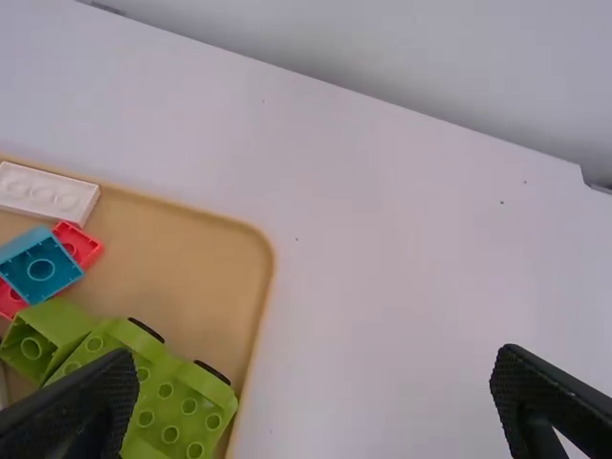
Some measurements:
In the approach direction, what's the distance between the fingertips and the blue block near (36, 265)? 11 centimetres
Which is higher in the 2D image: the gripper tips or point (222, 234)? point (222, 234)
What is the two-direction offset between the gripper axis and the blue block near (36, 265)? left by 16 centimetres; down by 4 centimetres
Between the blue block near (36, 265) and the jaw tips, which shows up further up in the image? the blue block near (36, 265)
